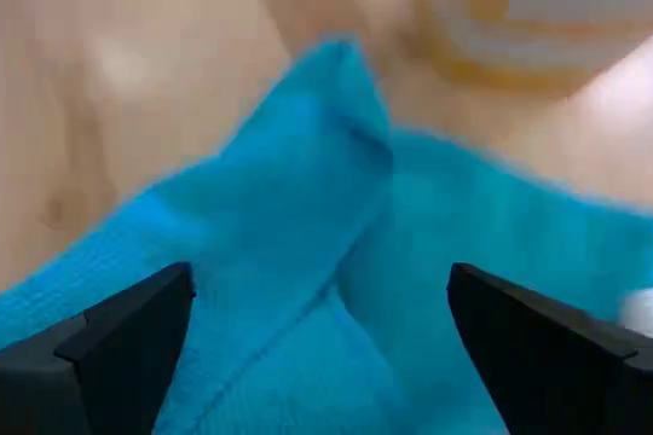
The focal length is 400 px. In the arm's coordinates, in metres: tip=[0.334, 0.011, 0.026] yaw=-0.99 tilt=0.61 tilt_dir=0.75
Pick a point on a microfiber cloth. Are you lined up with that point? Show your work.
Microfiber cloth: at (322, 221)
Going straight down, the gripper lands at: (334, 291)
Error right in the image ≈ -0.003 m
Error up in the image ≈ 0.025 m
Image right, in the arm's axes = (cos(yaw), sin(yaw)) = (cos(-0.99), sin(-0.99)) = (0.549, -0.836)
Image up, in the arm's axes = (-sin(yaw), cos(yaw)) = (0.836, 0.549)
Move = error right * image right + error up * image up = -0.003 * (0.549, -0.836) + 0.025 * (0.836, 0.549) = (0.019, 0.016) m
Goal = tip + move = (0.334, 0.011) + (0.019, 0.016) = (0.353, 0.027) m
Distance to move = sqrt(0.019^2 + 0.016^2) = 0.025 m
Lined up (within 0.02 m)? 0.025 >= 0.02, so no
